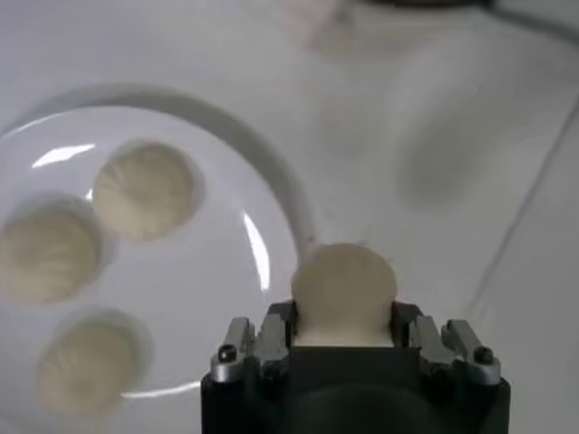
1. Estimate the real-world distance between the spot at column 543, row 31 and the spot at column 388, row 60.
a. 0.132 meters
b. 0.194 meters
b
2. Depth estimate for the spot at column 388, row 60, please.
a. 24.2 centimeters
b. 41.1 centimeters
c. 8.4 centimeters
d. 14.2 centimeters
b
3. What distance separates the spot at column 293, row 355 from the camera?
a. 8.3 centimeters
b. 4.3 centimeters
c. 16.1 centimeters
c
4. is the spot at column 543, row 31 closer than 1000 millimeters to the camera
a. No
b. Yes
b
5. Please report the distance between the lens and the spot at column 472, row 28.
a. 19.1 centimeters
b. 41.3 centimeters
b
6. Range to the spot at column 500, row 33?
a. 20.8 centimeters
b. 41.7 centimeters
b
